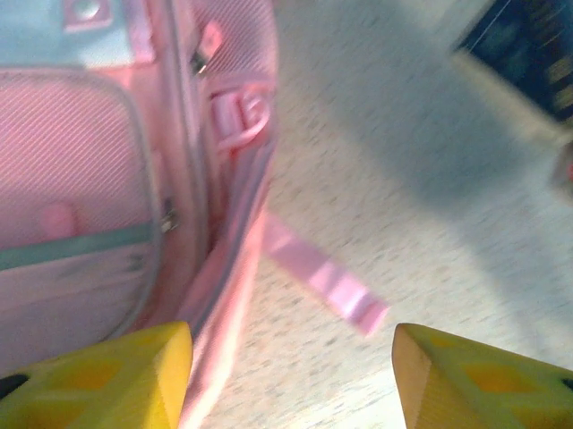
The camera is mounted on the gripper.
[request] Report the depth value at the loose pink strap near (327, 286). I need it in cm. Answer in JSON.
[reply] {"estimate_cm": 25}
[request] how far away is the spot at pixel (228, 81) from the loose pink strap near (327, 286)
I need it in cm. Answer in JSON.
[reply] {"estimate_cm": 15}
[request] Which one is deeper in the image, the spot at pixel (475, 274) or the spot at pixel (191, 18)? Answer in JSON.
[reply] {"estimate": "spot at pixel (475, 274)"}
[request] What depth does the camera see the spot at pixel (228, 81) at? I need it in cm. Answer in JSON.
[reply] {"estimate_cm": 21}
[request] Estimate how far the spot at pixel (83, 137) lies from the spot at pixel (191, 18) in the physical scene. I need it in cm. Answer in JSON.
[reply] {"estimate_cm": 10}
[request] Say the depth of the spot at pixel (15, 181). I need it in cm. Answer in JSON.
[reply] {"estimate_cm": 18}
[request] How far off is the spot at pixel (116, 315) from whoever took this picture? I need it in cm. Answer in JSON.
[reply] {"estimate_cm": 19}
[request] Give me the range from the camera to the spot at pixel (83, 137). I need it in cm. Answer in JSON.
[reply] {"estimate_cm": 19}
